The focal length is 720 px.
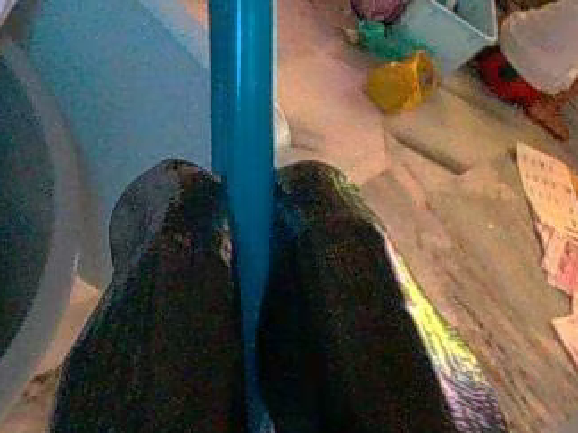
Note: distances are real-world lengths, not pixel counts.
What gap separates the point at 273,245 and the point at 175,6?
34.1 cm

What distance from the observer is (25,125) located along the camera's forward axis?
1.216 feet

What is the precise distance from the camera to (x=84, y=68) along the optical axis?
1.329 ft

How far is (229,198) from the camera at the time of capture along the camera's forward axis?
83 millimetres

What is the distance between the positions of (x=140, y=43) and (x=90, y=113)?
5.7cm

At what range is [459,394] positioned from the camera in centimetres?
6.4

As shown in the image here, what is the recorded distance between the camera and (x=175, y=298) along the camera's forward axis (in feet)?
0.213

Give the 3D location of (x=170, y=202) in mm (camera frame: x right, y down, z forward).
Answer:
(-13, -1, 78)

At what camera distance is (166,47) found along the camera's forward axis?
15.14 inches

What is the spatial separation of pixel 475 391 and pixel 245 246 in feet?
0.091

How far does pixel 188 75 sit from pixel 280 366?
13.01 inches

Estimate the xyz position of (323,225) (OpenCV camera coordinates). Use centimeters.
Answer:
(0.3, 0.1, 7.6)

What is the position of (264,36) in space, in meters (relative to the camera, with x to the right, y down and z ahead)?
(-0.003, -0.022, 0.087)

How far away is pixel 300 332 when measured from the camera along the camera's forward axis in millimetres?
71

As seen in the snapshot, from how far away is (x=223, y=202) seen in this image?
3.22 inches

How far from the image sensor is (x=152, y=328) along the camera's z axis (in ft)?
0.205
